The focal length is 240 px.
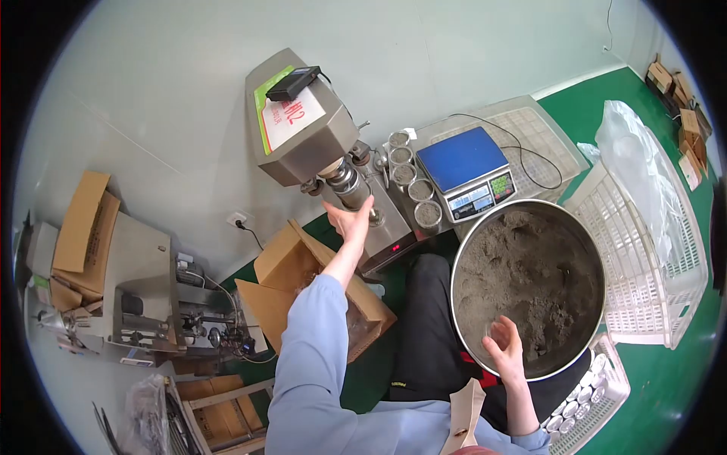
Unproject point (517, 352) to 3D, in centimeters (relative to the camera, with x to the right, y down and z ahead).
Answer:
(30.0, 23.1, 35.9)

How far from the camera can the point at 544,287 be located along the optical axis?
2.038ft

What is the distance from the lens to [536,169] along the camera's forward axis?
726 mm

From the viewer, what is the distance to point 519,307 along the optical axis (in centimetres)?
70.4

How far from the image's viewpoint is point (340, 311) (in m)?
0.438

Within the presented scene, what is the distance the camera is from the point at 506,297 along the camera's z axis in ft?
2.460

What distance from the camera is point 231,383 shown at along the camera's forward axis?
114.5cm

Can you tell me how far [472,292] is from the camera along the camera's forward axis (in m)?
0.785

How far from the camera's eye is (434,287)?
54.6 cm

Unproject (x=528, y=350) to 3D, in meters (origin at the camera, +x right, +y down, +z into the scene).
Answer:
(0.580, 0.408, 0.630)

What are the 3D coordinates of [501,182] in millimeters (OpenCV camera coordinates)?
(439, -182, 670)

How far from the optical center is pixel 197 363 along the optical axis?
1143 millimetres
